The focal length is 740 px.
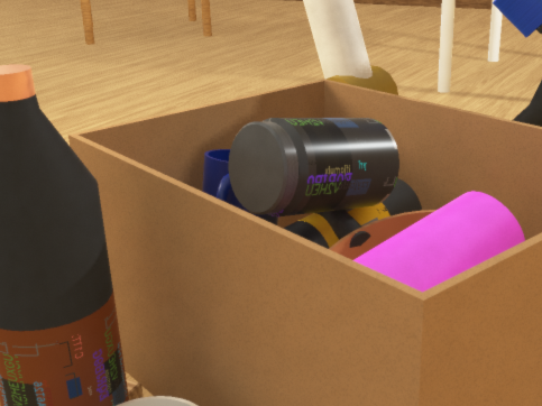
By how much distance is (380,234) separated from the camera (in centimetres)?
62.6

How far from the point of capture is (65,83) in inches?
74.23

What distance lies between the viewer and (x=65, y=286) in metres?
0.470

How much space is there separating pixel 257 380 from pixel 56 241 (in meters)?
0.163

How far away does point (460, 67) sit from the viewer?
1902 millimetres

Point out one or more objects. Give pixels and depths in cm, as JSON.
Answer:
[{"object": "jar", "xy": [312, 165], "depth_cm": 55.8}]

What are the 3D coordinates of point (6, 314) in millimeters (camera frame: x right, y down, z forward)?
(-166, 70, 470)

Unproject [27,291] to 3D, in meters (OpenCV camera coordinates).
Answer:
(-0.150, 0.054, 0.462)

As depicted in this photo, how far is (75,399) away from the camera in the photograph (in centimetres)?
49.8

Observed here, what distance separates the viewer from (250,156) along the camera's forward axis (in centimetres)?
57.6

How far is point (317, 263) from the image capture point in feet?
1.365

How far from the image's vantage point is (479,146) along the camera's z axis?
66.9 centimetres

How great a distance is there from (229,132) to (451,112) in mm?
220
